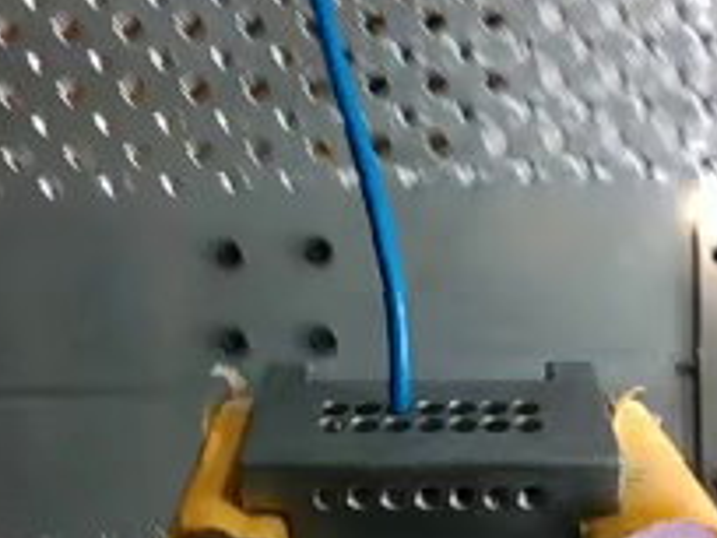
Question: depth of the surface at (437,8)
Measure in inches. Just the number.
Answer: 13.9

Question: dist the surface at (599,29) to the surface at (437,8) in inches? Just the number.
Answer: 2.1

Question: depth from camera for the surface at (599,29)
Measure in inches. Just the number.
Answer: 13.8

